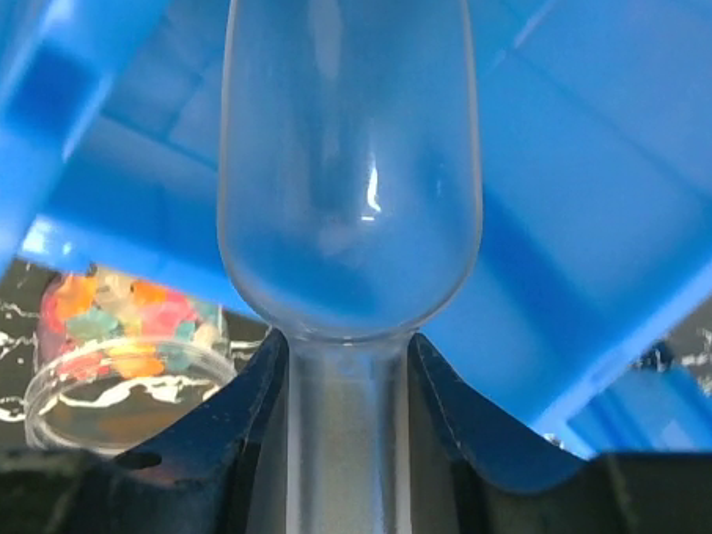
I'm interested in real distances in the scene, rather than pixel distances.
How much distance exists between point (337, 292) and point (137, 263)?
0.223 feet

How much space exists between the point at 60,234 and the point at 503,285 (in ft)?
0.39

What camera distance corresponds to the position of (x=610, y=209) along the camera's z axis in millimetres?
167

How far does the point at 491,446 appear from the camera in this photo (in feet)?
0.25

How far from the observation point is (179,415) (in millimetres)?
358

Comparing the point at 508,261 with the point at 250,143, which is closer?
the point at 250,143

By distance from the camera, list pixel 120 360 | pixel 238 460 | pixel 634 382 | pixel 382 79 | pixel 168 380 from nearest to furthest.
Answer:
1. pixel 238 460
2. pixel 382 79
3. pixel 120 360
4. pixel 168 380
5. pixel 634 382

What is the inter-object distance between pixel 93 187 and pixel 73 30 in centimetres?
8.5

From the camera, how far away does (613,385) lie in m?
0.42

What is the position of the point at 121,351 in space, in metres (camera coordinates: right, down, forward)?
(-0.107, 0.038, 0.281)

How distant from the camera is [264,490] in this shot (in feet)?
0.27

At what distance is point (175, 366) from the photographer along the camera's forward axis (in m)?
0.31

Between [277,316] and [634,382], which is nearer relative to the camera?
[277,316]

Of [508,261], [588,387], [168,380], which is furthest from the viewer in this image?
[168,380]

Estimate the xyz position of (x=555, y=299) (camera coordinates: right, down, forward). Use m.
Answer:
(0.055, 0.009, 0.169)

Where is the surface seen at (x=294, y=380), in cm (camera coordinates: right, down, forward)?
(-1.2, 2.2, 11.7)

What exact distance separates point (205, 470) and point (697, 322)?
0.48 m

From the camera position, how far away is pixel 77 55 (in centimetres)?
7.7

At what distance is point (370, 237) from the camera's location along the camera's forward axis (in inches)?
4.54

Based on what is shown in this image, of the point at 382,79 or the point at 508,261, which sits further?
the point at 508,261

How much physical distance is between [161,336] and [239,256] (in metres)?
0.18

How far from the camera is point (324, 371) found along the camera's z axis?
0.12 meters

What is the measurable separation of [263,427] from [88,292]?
192mm
